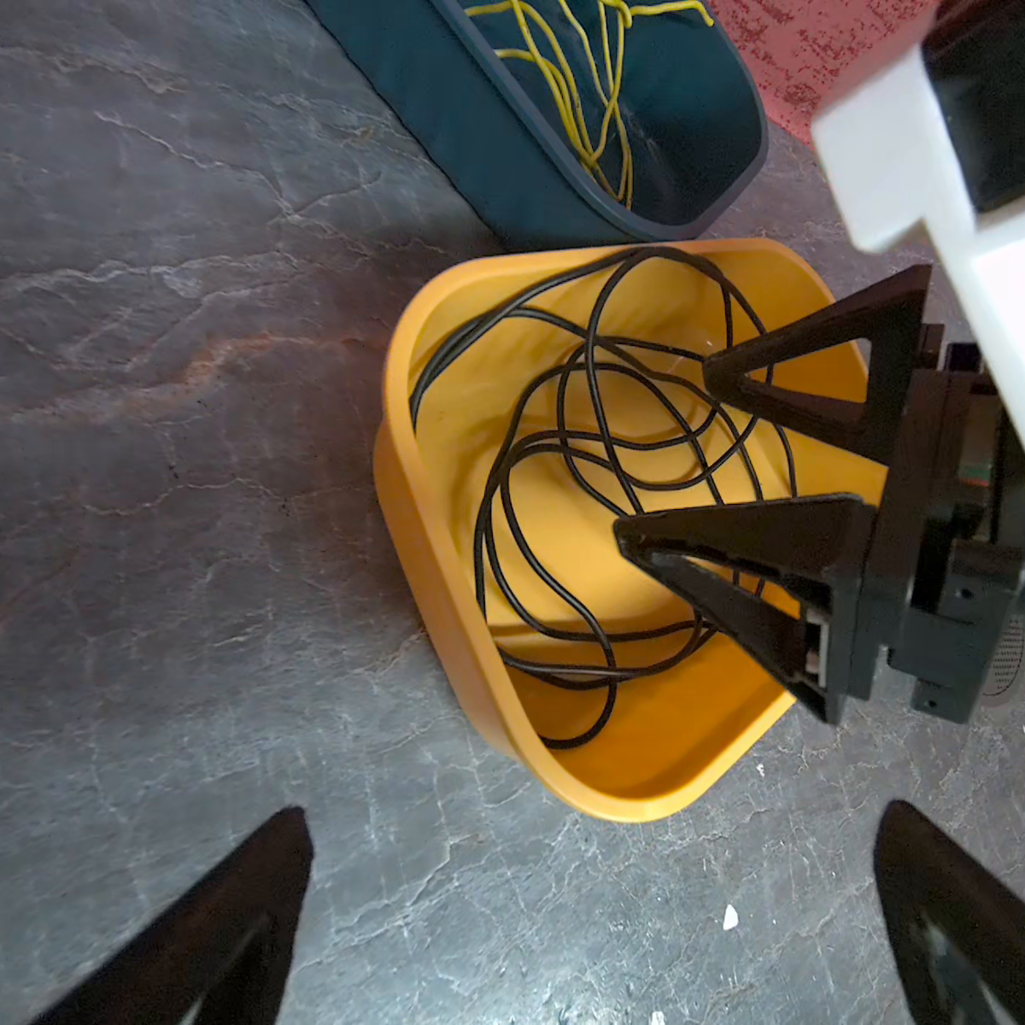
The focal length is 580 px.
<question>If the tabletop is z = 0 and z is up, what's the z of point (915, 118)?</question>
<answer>17.4 cm.</answer>
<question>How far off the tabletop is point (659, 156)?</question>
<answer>1.5 cm.</answer>
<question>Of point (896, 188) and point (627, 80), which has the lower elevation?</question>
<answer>Point (627, 80).</answer>
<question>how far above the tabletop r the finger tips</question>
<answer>11.7 cm.</answer>
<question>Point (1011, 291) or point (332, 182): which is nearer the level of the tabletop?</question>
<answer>Point (332, 182).</answer>
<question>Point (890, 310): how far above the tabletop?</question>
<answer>12.8 cm.</answer>
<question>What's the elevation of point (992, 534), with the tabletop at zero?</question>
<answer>15.3 cm.</answer>
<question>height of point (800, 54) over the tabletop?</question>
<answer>3.0 cm.</answer>
